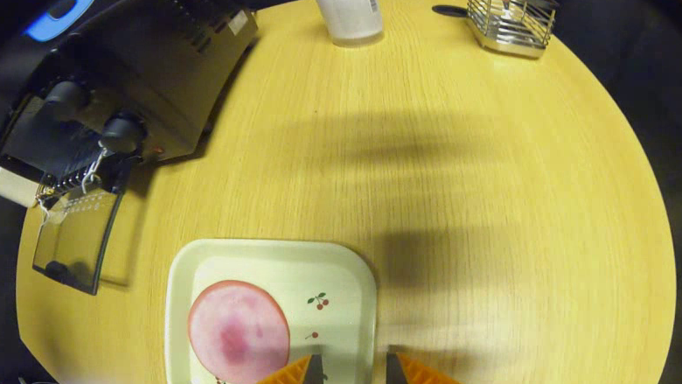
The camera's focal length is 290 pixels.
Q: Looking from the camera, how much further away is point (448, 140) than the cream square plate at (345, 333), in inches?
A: Approx. 1.6 inches.
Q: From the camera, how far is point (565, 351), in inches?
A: Approx. 4.4 inches.
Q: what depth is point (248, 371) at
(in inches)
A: Approx. 5.9 inches.
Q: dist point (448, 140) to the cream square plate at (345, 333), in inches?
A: Approx. 6.5 inches.
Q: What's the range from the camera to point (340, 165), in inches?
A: Approx. 8.2 inches.
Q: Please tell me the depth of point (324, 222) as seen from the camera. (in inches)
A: Approx. 7.5 inches.
